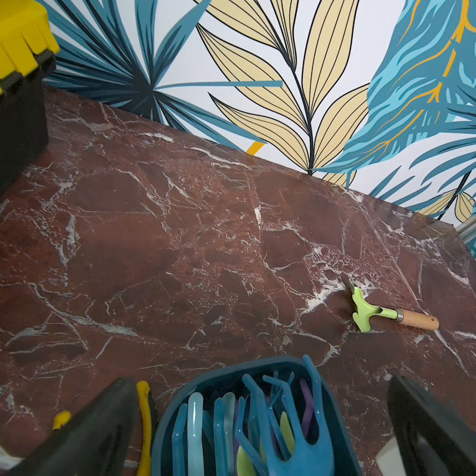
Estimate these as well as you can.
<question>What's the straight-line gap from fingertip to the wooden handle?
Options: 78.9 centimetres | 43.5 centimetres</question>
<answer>43.5 centimetres</answer>
